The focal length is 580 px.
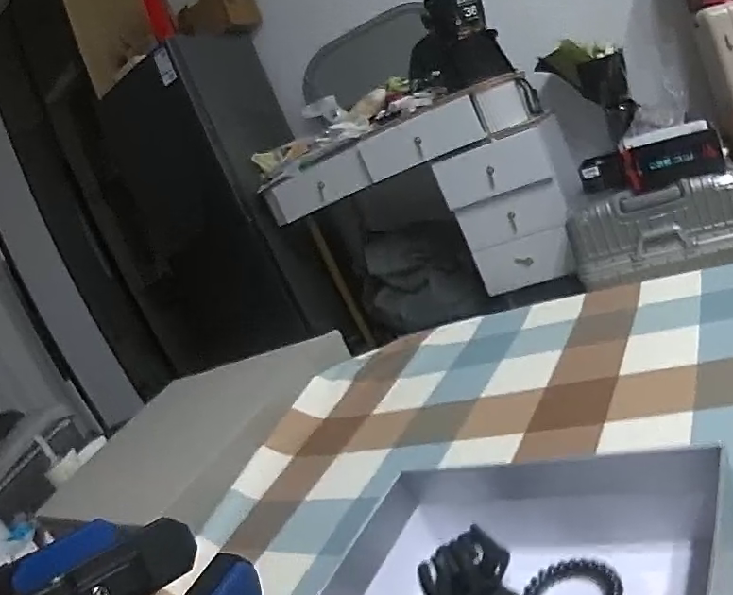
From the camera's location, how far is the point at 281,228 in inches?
84.96

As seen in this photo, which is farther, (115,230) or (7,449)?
(115,230)

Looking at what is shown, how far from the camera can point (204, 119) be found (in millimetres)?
2003

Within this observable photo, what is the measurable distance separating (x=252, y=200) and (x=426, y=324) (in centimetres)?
78.4

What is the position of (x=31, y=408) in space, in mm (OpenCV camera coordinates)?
(-1997, 533, 2964)

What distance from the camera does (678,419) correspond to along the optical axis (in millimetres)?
335

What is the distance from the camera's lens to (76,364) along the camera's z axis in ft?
10.005

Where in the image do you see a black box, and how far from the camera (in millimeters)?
(461, 12), 1561 millimeters

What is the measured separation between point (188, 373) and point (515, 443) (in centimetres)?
245.0

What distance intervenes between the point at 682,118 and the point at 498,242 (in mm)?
676

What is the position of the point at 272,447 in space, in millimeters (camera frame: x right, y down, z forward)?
(-101, 151, 589)

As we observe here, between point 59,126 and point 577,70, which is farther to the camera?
point 59,126

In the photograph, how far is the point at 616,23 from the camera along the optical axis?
173.0 centimetres

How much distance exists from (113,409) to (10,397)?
66.1cm

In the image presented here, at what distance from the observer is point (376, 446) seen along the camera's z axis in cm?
50.9

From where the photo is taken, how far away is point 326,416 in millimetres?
630

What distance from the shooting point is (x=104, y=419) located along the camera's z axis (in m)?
3.169

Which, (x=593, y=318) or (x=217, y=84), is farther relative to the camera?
(x=217, y=84)
